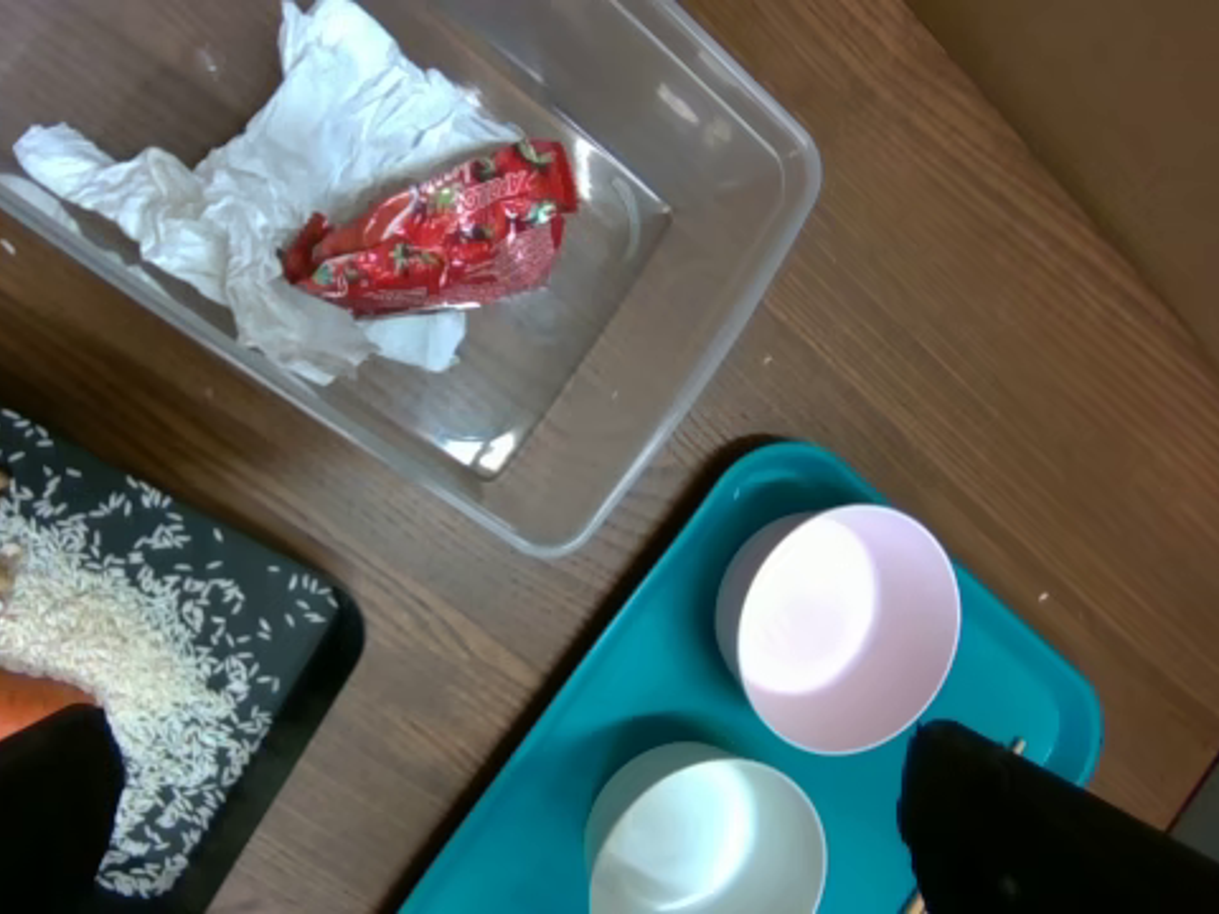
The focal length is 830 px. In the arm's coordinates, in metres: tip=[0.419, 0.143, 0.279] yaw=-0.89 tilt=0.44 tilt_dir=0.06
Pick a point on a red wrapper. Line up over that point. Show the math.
Red wrapper: pixel (450, 245)
Spot straight below the gripper: (343, 473)
Offset right in the picture ≈ 0.035 m
Offset up in the picture ≈ 0.093 m
Picture right, in the arm's axes = (cos(yaw), sin(yaw)) = (cos(-0.89), sin(-0.89)) = (0.629, -0.777)
Picture up, in the arm's axes = (-sin(yaw), cos(yaw)) = (0.777, 0.629)
Move = offset right × picture right + offset up × picture up = 0.035 × (0.629, -0.777) + 0.093 × (0.777, 0.629) = (0.094, 0.031) m
Target = tip + move = (0.419, 0.143) + (0.094, 0.031) = (0.513, 0.174) m
Distance to move = √(0.094² + 0.031²) = 0.099 m
Lined up to begin with (within 0.02 m)? 0.099 ≥ 0.02, so no
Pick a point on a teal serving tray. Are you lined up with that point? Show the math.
Teal serving tray: pixel (648, 694)
Spot straight below the gripper: (343, 473)
Offset right in the picture ≈ 0.149 m
Offset up in the picture ≈ -0.115 m
Picture right, in the arm's axes = (cos(yaw), sin(yaw)) = (cos(-0.89), sin(-0.89)) = (0.629, -0.777)
Picture up, in the arm's axes = (-sin(yaw), cos(yaw)) = (0.777, 0.629)
Move = offset right × picture right + offset up × picture up = 0.149 × (0.629, -0.777) + (-0.115) × (0.777, 0.629) = (0.004, -0.188) m
Target = tip + move = (0.419, 0.143) + (0.004, -0.188) = (0.423, -0.045) m
Distance to move = √(0.004² + (-0.188)²) = 0.188 m
Lined up (within 0.02 m)? 0.188 ≥ 0.02, so no
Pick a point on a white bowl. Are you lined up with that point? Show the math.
White bowl: pixel (704, 839)
Spot straight below the gripper: (343, 473)
Offset right in the picture ≈ 0.171 m
Offset up in the picture ≈ -0.184 m
Picture right, in the arm's axes = (cos(yaw), sin(yaw)) = (cos(-0.89), sin(-0.89)) = (0.629, -0.777)
Picture up, in the arm's axes = (-sin(yaw), cos(yaw)) = (0.777, 0.629)
Move = offset right × picture right + offset up × picture up = 0.171 × (0.629, -0.777) + (-0.184) × (0.777, 0.629) = (-0.035, -0.249) m
Target = tip + move = (0.419, 0.143) + (-0.035, -0.249) = (0.384, -0.106) m
Distance to move = √((-0.035)² + (-0.249)²) = 0.251 m
Lined up (within 0.02 m)? 0.251 ≥ 0.02, so no
